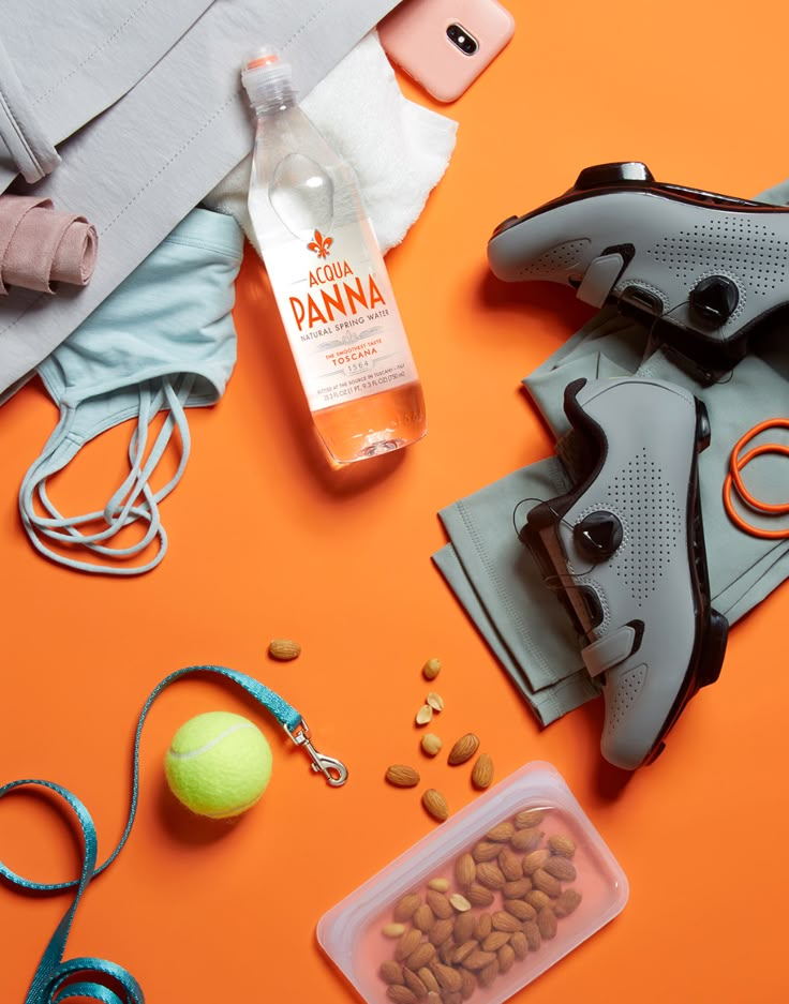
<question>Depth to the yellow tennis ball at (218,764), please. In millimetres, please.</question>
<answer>879</answer>
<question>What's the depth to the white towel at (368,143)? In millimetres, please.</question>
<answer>903</answer>
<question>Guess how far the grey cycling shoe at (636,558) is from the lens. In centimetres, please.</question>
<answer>89.1</answer>
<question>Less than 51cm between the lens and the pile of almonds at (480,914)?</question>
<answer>No.</answer>
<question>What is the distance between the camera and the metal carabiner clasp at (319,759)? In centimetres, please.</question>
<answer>93.7</answer>
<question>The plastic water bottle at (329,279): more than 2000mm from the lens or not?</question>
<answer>No.</answer>
